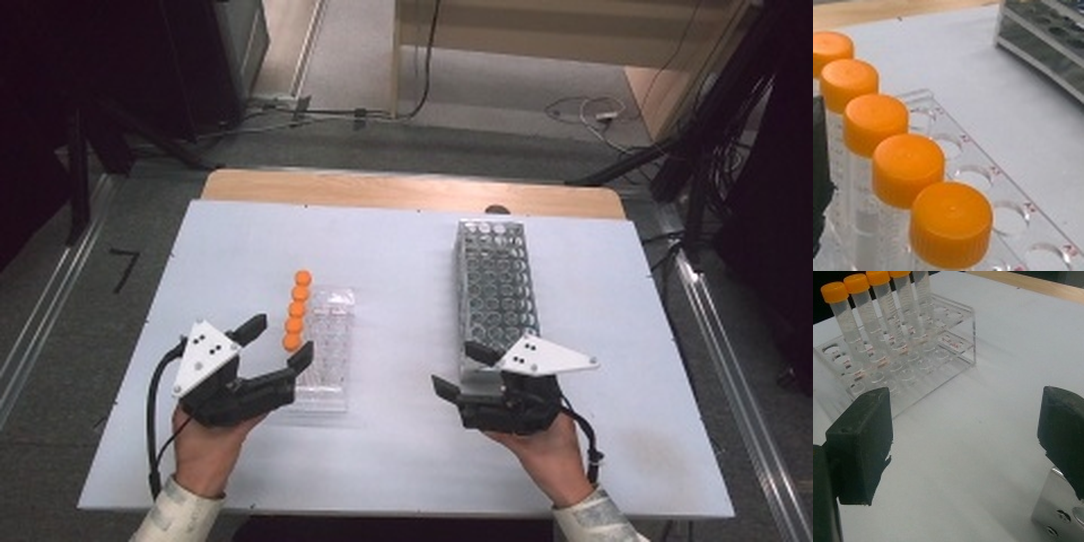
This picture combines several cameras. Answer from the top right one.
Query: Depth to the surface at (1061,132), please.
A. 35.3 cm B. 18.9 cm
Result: A.
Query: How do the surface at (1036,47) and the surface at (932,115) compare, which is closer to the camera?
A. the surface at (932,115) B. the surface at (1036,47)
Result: A.
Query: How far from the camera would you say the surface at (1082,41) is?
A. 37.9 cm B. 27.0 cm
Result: A.
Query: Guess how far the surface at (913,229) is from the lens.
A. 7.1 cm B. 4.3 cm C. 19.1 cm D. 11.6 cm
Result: D.
